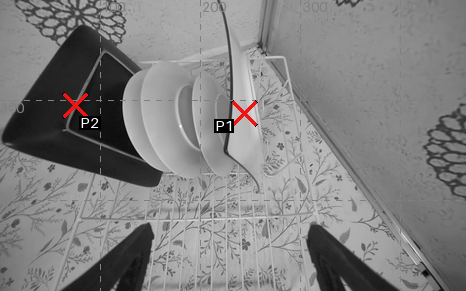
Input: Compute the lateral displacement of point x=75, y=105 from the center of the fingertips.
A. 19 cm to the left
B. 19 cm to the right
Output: A
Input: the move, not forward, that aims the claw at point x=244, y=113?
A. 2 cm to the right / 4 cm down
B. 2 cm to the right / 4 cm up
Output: B
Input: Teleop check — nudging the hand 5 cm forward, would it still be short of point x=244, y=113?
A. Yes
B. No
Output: A
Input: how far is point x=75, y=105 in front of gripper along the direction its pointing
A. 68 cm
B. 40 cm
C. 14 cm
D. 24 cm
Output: C
